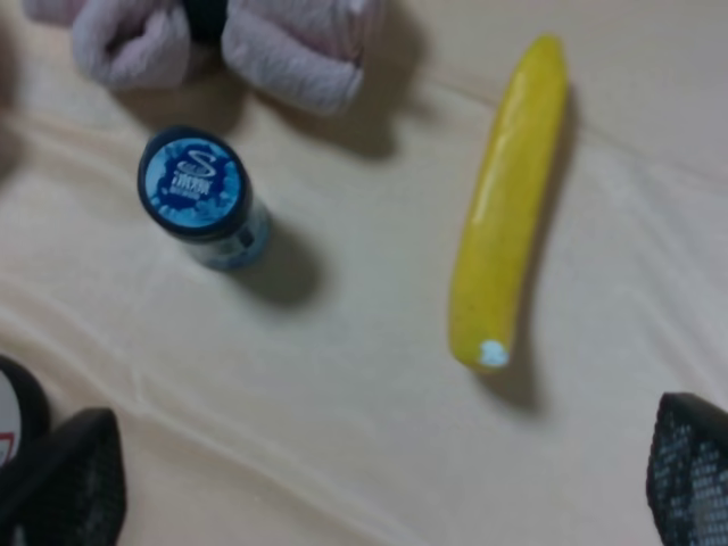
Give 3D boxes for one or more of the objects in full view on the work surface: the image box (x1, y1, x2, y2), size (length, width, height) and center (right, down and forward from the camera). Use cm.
1. small blue bottle: [138, 126, 270, 271]; [4.9, 4.4, 8.8]; [-7.6, -3.1, 34.4] cm
2. yellow banana: [449, 35, 568, 372]; [18.5, 3.5, 7.1]; [7.5, -3.8, 35.7] cm

